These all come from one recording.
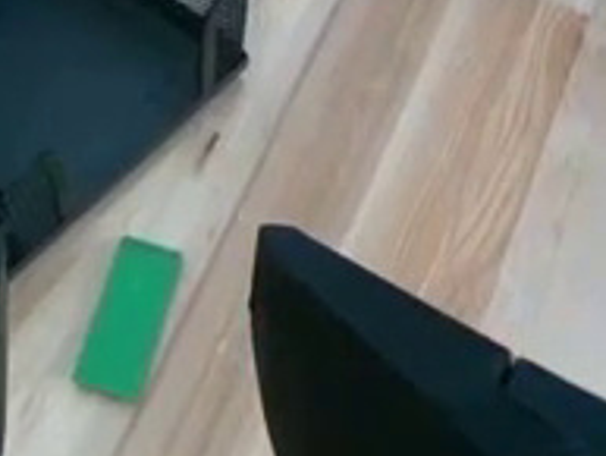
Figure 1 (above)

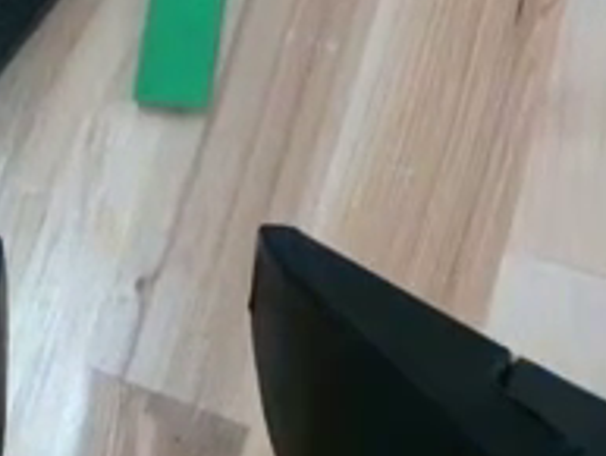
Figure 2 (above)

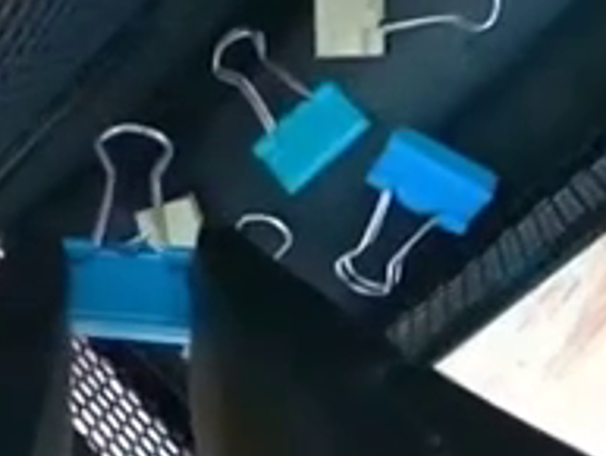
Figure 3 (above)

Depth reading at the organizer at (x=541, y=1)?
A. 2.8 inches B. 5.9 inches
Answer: B. 5.9 inches
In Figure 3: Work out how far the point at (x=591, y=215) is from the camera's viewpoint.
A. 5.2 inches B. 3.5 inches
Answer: A. 5.2 inches
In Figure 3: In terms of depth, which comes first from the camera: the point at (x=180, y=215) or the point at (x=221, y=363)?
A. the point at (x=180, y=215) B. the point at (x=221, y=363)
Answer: B. the point at (x=221, y=363)
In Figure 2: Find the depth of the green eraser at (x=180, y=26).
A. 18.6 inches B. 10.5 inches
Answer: B. 10.5 inches
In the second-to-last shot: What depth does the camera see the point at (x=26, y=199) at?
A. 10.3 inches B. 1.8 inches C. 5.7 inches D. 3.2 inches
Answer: A. 10.3 inches
